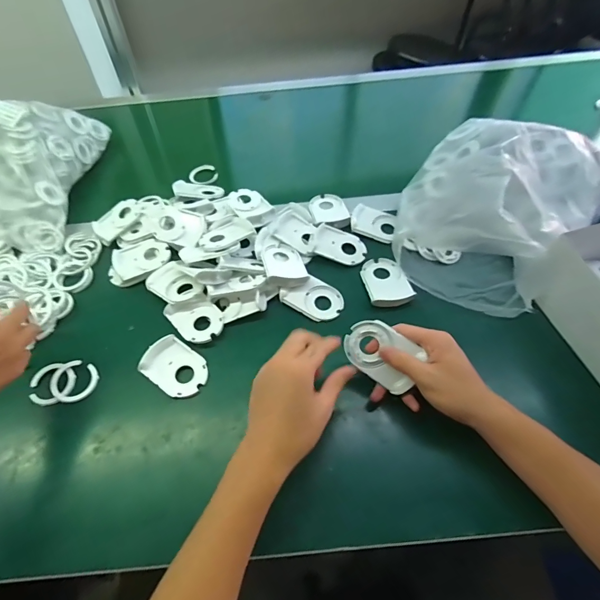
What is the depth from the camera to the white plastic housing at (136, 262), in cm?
53.3
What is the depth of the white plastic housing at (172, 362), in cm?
43.9
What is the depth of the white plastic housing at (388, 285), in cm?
49.5
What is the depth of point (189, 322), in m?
0.468
